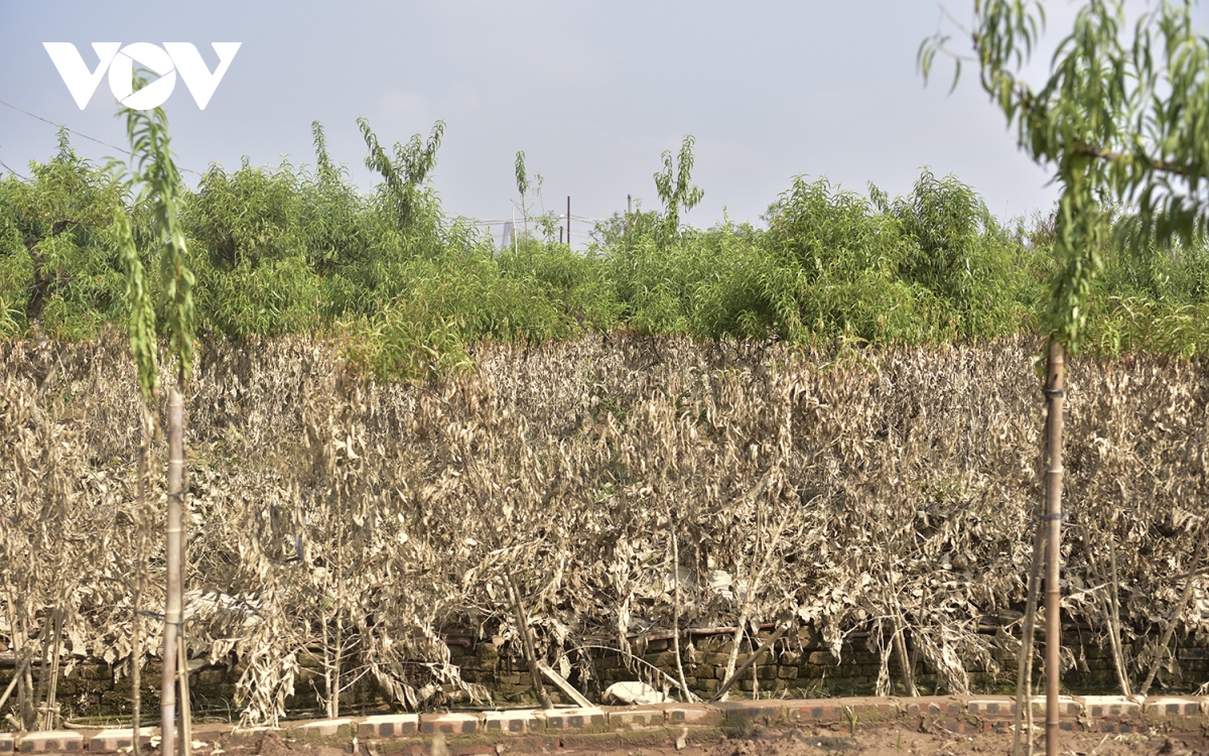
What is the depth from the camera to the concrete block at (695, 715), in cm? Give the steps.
Edges: (663, 712), (720, 715)
Real size across the line of sight ≈ 29.1 cm
Size in pixels = sqrt((720 - 663)^2 + (715 - 712)^2) = 57 px
Focal length ≈ 980 px
Depth = focal length * real size / size in pixels = 980 * 29.1 / 57 = 500.3 cm
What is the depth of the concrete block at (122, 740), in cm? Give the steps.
Edges: (89, 742), (151, 739)
Real size across the line of sight ≈ 30.3 cm
Size in pixels = sqrt((151 - 89)^2 + (742 - 739)^2) = 62 px
Depth = focal length * real size / size in pixels = 980 * 30.3 / 62 = 478.9 cm
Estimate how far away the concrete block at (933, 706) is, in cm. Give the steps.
Edges: (905, 707), (960, 704)
Real size across the line of sight ≈ 28.4 cm
Size in pixels = sqrt((960 - 905)^2 + (707 - 704)^2) = 55 px
Depth = focal length * real size / size in pixels = 980 * 28.4 / 55 = 506.0 cm
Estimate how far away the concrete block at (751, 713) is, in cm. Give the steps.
Edges: (710, 707), (783, 706)
Real size across the line of sight ≈ 37.8 cm
Size in pixels = sqrt((783 - 710)^2 + (707 - 706)^2) = 73 px
Depth = focal length * real size / size in pixels = 980 * 37.8 / 73 = 507.5 cm
